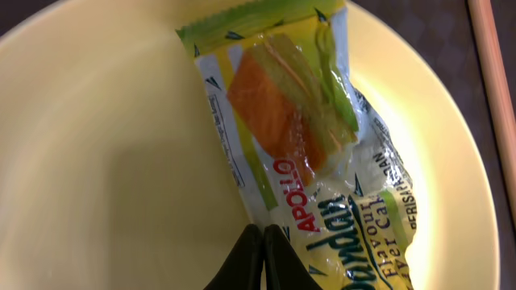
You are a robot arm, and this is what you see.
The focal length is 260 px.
What vertical jog, in the gripper's own frame, puts the fingertips in line with the wrapper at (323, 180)?
23 mm up
lateral delta fingertips to the wrapper
22 mm right
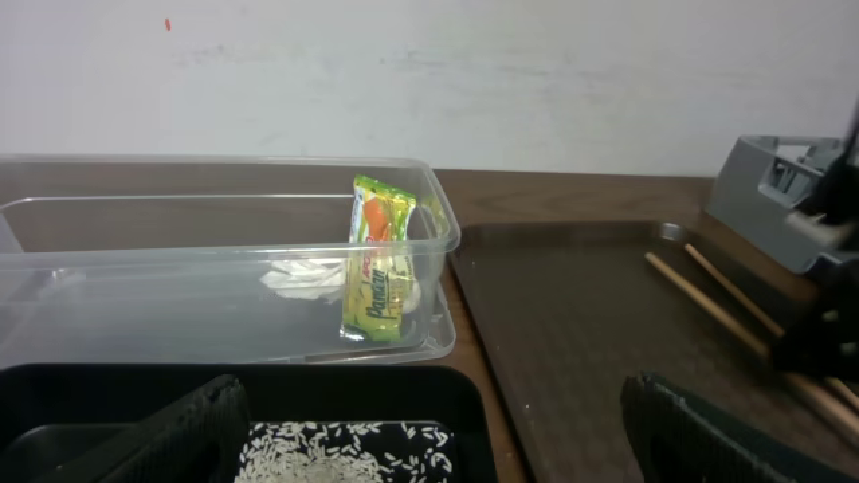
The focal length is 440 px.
What vertical jog, in the gripper's own frame, puts the fingertips in line with the black tray at (70, 403)?
115 mm down
lateral delta fingertips to the black tray at (70, 403)
202 mm left
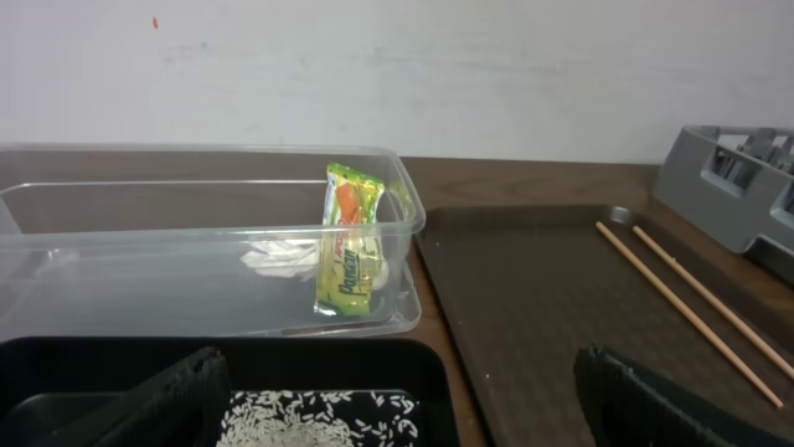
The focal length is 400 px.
What vertical jog, in the gripper's own frame, puts the fingertips in line with the black tray at (67, 373)?
115 mm down
lateral delta fingertips to the black tray at (67, 373)
201 mm left
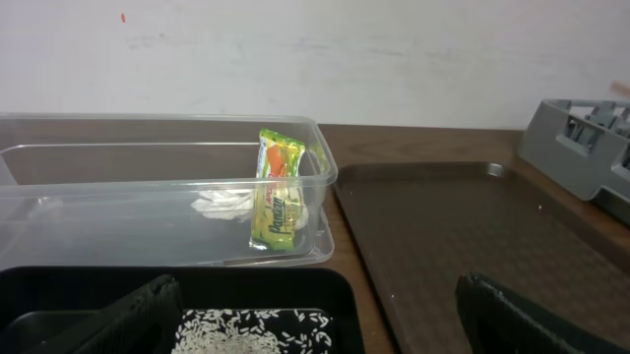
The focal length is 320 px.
What vertical jog, in the gripper's own frame, puts the fingertips in line with the black tray at (51, 295)?
114 mm down
lateral delta fingertips to the black tray at (51, 295)
202 mm left
